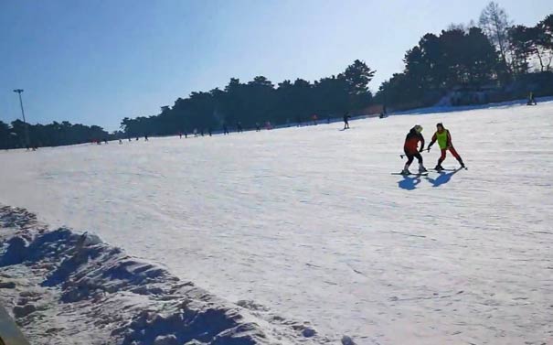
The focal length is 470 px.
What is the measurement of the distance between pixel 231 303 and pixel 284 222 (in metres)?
3.86

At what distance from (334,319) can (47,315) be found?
340 centimetres

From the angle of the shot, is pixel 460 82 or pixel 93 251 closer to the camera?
pixel 93 251

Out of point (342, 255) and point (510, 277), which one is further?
point (342, 255)

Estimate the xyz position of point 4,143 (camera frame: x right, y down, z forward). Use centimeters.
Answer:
(-4576, -491, 7812)

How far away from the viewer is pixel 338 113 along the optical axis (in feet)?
231

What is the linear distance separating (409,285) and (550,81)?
160ft

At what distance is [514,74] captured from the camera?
5725 cm

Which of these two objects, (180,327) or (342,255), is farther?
(342,255)

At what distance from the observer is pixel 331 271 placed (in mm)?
5863

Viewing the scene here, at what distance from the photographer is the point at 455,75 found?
59.0 meters

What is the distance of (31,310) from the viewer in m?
5.65

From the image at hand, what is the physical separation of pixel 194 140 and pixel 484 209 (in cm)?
4043

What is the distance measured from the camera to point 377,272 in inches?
223

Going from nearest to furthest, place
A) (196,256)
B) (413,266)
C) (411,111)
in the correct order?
(413,266) < (196,256) < (411,111)

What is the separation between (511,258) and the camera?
5609 millimetres

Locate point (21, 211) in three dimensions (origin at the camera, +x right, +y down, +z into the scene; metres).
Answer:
(-6.85, 1.06, 12.48)

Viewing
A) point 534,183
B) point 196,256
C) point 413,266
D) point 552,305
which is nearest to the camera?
point 552,305

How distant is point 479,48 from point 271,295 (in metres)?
57.7

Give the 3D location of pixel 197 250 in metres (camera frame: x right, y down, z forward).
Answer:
(-1.25, 1.23, 7.39)

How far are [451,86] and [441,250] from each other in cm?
5694

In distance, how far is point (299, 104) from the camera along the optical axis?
7394 centimetres

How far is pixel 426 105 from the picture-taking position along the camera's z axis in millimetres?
57875
